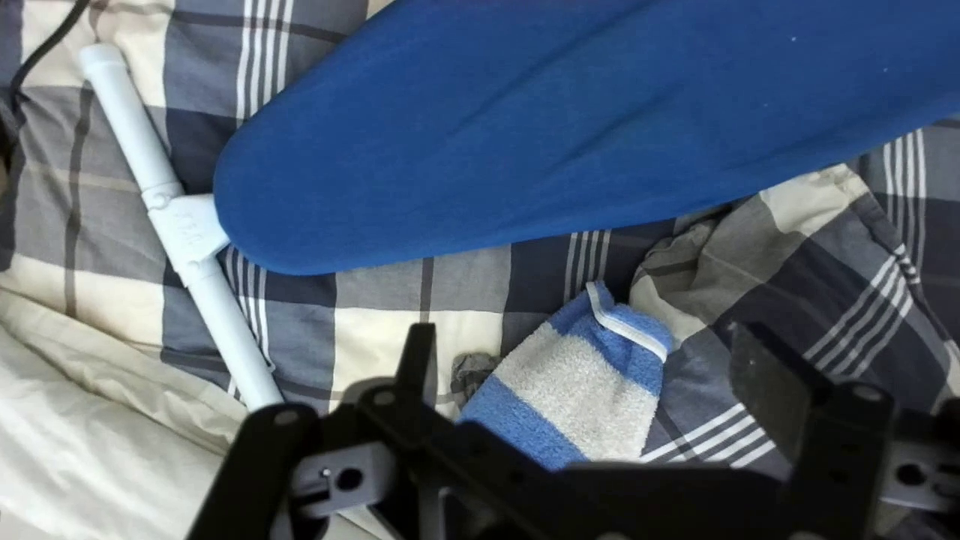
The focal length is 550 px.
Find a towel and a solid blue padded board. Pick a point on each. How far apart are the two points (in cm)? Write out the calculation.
Towel: at (565, 400), depth ≈ 42.8 cm
Solid blue padded board: at (501, 121), depth ≈ 43.9 cm
Gap in the image plane ≈ 22.6 cm
Depth gap = 43.9 - 42.8 = 1.1 cm
Distance = √(gap in the image plane² + depth gap²) = √(22.6² + 1.1²) = 22.6 cm
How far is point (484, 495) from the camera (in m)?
0.082
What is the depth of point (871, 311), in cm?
41.7
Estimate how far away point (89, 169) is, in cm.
45.7
